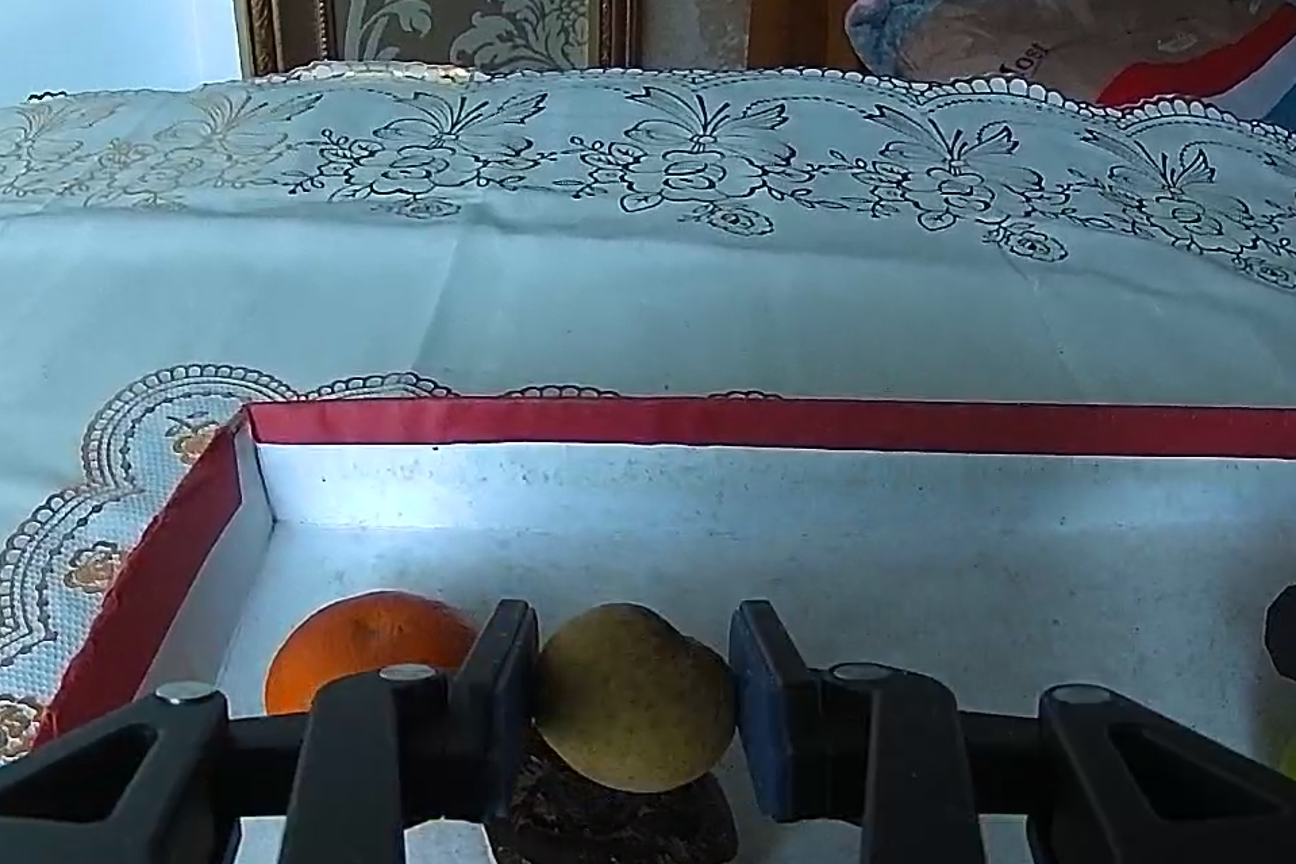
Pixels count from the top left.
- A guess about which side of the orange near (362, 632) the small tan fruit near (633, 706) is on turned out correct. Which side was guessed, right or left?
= right
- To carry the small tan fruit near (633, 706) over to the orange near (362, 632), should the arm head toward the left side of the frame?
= yes
